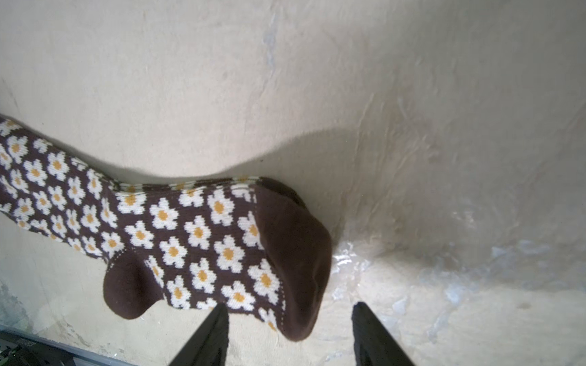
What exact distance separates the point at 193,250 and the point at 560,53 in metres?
0.189

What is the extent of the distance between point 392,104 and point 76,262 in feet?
0.988

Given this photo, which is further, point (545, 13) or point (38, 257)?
point (38, 257)

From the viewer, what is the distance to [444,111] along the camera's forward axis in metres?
0.093

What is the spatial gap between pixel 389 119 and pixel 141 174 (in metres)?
0.159

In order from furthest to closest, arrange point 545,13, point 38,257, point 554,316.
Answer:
1. point 38,257
2. point 554,316
3. point 545,13

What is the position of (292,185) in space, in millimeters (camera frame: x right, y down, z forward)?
(0, 1, 123)

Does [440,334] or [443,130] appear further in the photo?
[440,334]

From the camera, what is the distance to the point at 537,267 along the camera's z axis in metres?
0.097

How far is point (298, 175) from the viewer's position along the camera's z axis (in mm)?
120

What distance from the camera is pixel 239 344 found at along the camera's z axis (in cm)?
17.4

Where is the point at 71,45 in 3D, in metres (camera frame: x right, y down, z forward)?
(-0.142, -0.082, 0.146)

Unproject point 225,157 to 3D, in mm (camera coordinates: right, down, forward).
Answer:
(-39, -13, 132)

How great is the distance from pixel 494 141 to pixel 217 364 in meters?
0.131

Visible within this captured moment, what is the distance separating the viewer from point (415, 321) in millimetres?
121

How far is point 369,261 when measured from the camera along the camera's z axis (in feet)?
0.395

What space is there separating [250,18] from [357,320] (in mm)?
131

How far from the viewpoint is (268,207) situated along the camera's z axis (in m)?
0.114

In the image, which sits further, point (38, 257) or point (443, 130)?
point (38, 257)

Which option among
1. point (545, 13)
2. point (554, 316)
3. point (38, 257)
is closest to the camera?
point (545, 13)

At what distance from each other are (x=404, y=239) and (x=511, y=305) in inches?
2.10

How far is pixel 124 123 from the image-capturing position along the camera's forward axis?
0.150 m

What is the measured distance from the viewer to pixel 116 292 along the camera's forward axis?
0.170m
